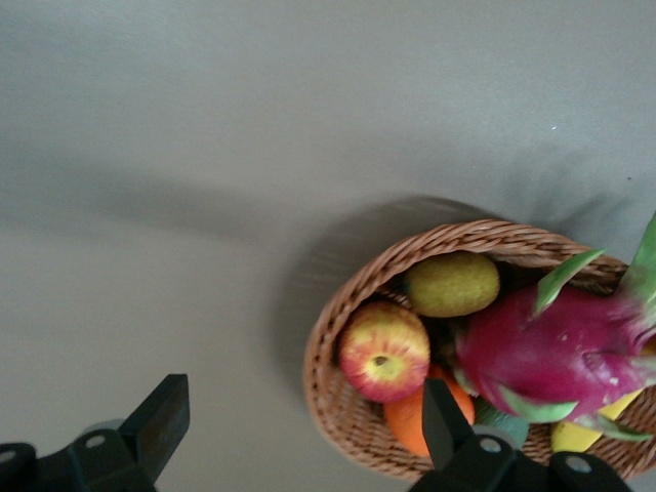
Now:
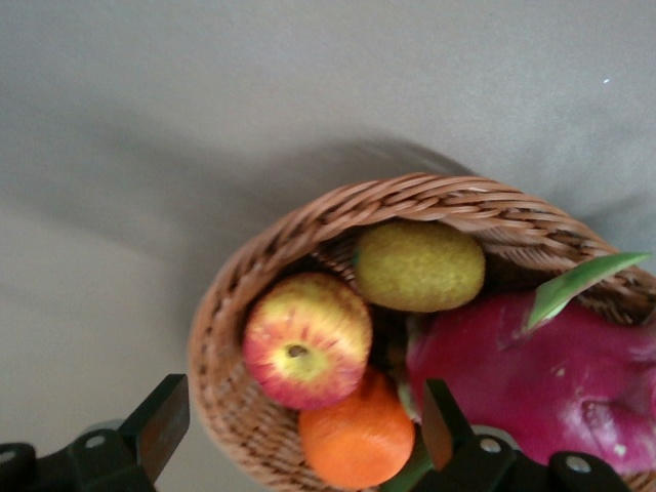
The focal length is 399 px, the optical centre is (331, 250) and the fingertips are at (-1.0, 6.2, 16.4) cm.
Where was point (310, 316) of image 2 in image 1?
[386, 334]
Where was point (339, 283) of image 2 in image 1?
[397, 306]
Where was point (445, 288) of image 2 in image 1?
[475, 296]
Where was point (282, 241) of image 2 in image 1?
[361, 287]
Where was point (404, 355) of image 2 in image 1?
[454, 348]
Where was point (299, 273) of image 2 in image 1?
[366, 305]
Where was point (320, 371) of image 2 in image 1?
[399, 371]
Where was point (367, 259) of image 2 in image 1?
[417, 287]
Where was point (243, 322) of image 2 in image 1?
[335, 348]
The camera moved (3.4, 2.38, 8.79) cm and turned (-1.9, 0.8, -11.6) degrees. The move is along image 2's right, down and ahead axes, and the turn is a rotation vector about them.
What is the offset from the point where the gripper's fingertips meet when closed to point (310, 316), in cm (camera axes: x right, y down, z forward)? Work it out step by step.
In image 1: (386, 334)
Lens distortion: small
With the camera's turn undone = (386, 334) rotated by (1.9, -0.8, 11.6) degrees = (363, 329)
Disparity in x = 363 - 310 = 53 px
Pixels from centre = 363 - 331 = 32 px
Depth = (focal length * move right - pixels from centre * move ahead) / disparity = (399 * 3.4 - 32 * 8.79) / 53 = (1356.6 - 281.28) / 53 = 1075.32 / 53 = 20.3 cm
Right of the camera = (x - centre x) * depth / focal length = (310 - 331) * 20.3 / 399 = -1.1 cm
Down from the camera = (y - centre y) * depth / focal length = (316 - 250) * 20.3 / 399 = 3.4 cm
From the fingertips = (right, down, depth) - fingertips = (-1.1, 3.4, 20.3) - (-1.0, 6.2, 16.4) = (-0.1, -2.8, 3.9) cm
Between the fingers? no
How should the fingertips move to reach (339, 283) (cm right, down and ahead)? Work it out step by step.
In image 1: (397, 306)
Lens distortion: small
With the camera's turn undone = (397, 306) rotated by (1.9, -0.8, 11.6) degrees = (380, 304)
Disparity in x = 380 - 339 = 41 px
Pixels from centre = 380 - 331 = 49 px
Depth = (focal length * move right - pixels from centre * move ahead) / disparity = (399 * 3.4 - 49 * 8.79) / 41 = (1356.6 - 430.71) / 41 = 925.89 / 41 = 22.6 cm
Right of the camera = (x - centre x) * depth / focal length = (339 - 331) * 22.6 / 399 = 0.5 cm
Down from the camera = (y - centre y) * depth / focal length = (283 - 250) * 22.6 / 399 = 1.9 cm
From the fingertips = (right, down, depth) - fingertips = (0.5, 1.9, 22.6) - (-1.0, 6.2, 16.4) = (1.5, -4.3, 6.2) cm
Between the fingers? no
